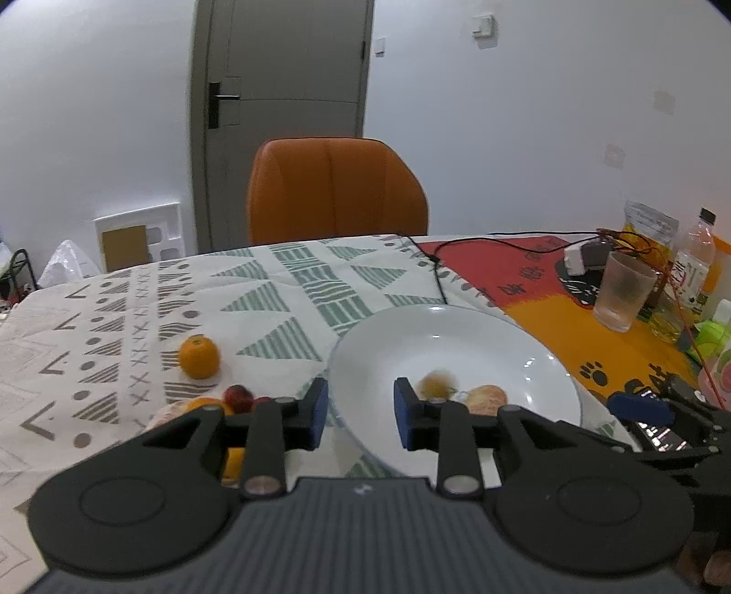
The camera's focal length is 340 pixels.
[request] Report the point-to-point distance between pixel (537,188) and the cloth at (283,293). In centimetres, please. A rough figure will do. Leave out the unit.
[reply] 80
[request] Which one is farther, camera-wise: pixel (214,185) or the cloth at (283,293)?
[reply] pixel (214,185)
[request] Pixel (403,337) vs pixel (186,392), which is nearer the lens?
[reply] pixel (186,392)
[request] Estimate the real-world distance between pixel (214,185) and pixel (186,392). In centimetres, please. A rough figure will do. Leave out the unit.
[reply] 149
[request] hey which is further back, pixel (537,188) or pixel (279,239)
[reply] pixel (537,188)
